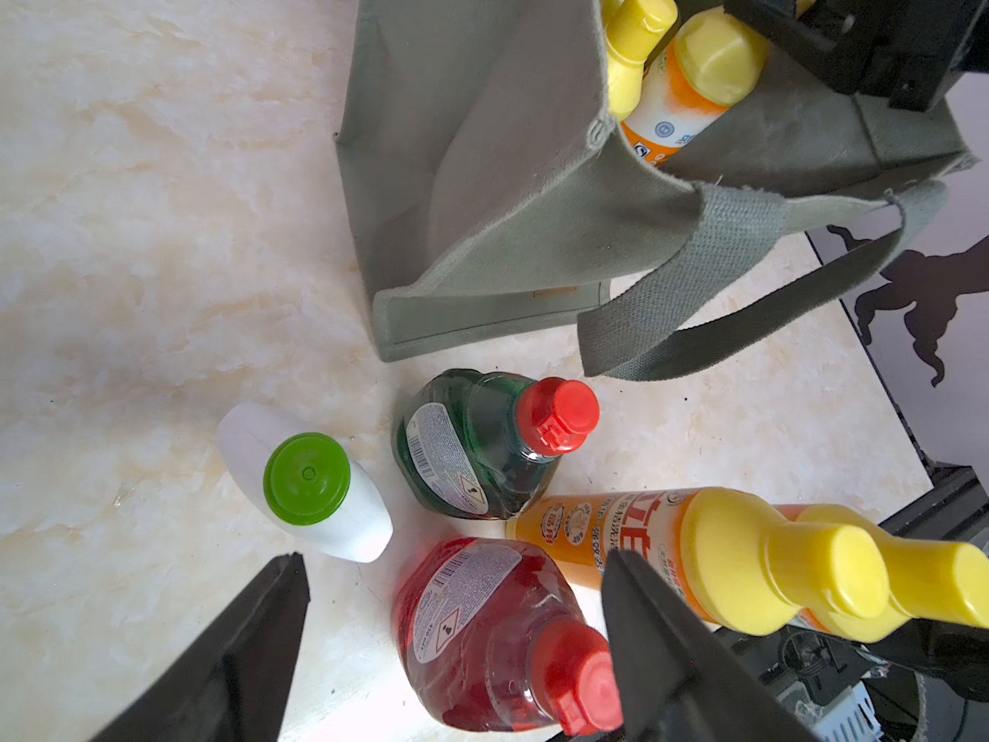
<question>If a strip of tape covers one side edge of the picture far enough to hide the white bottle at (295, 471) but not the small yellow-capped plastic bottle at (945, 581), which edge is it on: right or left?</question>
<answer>Left.</answer>
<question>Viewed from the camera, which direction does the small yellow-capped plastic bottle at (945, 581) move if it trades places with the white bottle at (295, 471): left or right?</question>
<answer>Left.</answer>
